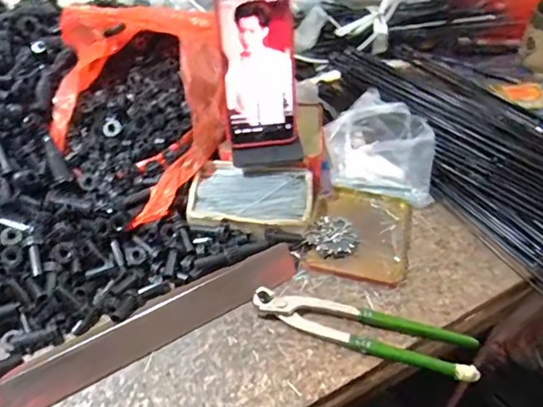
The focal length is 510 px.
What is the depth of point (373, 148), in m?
0.542
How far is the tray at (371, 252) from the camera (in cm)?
54.5
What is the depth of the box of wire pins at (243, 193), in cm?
54.6
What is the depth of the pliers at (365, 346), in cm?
46.0
